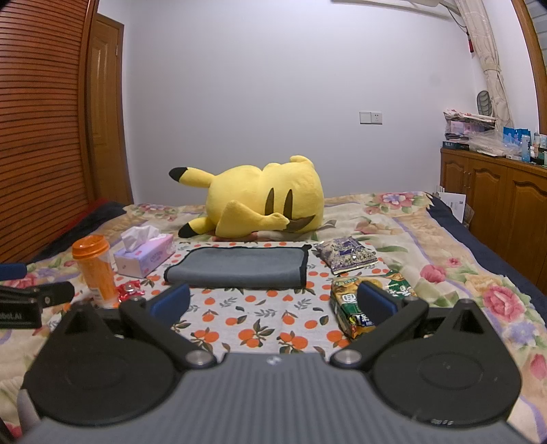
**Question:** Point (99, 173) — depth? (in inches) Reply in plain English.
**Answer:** Point (99, 173) lies at roughly 61.7in from the camera.

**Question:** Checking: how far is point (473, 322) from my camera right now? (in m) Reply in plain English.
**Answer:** The z-distance from the camera to point (473, 322) is 0.062m.

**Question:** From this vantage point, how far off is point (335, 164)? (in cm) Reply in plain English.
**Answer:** Point (335, 164) appears at a camera distance of 178.4cm.

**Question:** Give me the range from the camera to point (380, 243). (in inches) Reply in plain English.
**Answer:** The depth of point (380, 243) is 26.9in.

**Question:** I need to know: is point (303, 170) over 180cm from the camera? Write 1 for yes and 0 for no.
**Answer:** 0

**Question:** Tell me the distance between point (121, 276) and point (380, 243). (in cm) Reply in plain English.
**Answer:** Taking depth into account, point (121, 276) and point (380, 243) are 70.8cm apart.

